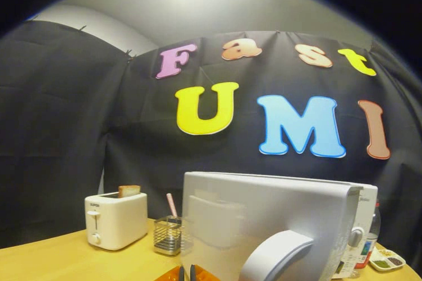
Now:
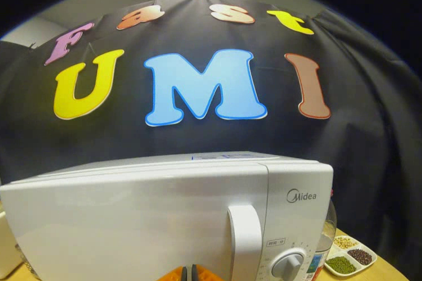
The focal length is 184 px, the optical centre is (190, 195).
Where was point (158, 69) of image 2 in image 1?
[268, 107]
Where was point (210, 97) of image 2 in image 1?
[307, 137]
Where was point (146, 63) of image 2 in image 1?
[258, 100]
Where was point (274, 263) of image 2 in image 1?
[349, 236]
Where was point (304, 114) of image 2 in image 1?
[371, 155]
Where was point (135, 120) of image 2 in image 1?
[250, 146]
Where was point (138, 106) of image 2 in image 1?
[253, 135]
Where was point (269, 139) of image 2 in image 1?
[346, 174]
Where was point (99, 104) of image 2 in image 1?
[222, 128]
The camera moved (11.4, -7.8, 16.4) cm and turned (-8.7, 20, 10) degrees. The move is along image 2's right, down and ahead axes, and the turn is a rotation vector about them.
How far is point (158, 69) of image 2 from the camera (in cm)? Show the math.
In image 1: (268, 107)
Lens distortion: too large to triangulate
Estimated depth ≈ 40.9 cm
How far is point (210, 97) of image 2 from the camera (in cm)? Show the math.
In image 1: (307, 137)
Lens distortion: too large to triangulate
Estimated depth ≈ 42.1 cm
